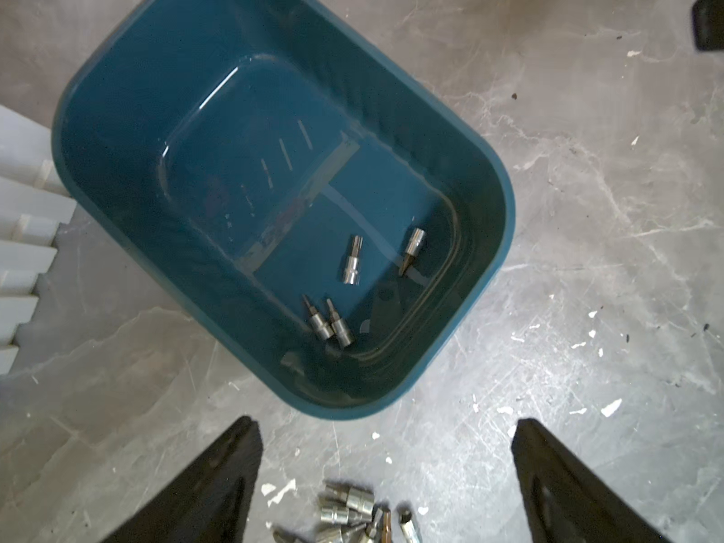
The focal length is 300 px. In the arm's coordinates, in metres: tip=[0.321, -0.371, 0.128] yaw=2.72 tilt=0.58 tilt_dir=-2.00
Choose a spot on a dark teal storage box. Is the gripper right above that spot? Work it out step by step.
Dark teal storage box: at (245, 140)
Spot straight below the gripper: (382, 378)
Error right in the image: about -0.102 m
Error up in the image: about 0.154 m
Image right, in the arm's axes = (cos(yaw), sin(yaw)) = (cos(2.72), sin(2.72)) = (-0.912, 0.409)
Image up, in the arm's axes = (-sin(yaw), cos(yaw)) = (-0.409, -0.912)
Move = error right * image right + error up * image up = -0.102 * (-0.912, 0.409) + 0.154 * (-0.409, -0.912) = (0.030, -0.182) m
New position = tip + move = (0.321, -0.371) + (0.030, -0.182) = (0.351, -0.553) m
Length of the move = sqrt(0.030^2 + (-0.182)^2) = 0.184 m
Lined up (within 0.02 m)? 0.184 >= 0.02, so no
